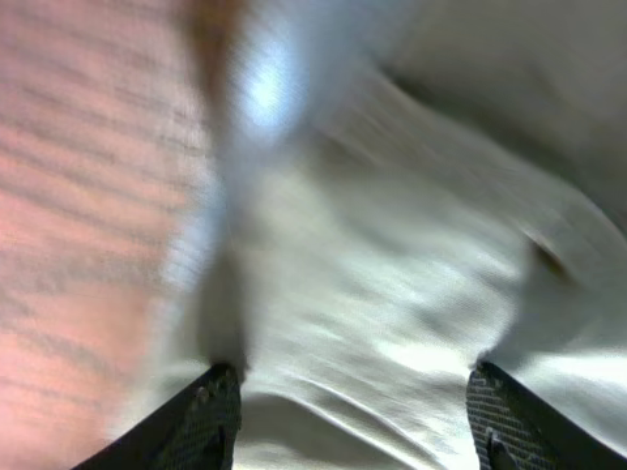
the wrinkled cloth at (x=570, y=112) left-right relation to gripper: right
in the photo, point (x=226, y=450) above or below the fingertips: below
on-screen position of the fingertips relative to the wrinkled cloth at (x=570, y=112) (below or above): below
